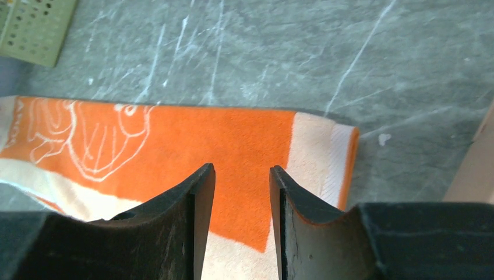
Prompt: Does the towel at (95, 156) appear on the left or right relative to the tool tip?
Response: Left

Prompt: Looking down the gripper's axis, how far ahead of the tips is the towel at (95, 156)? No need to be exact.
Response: About 0.13 m

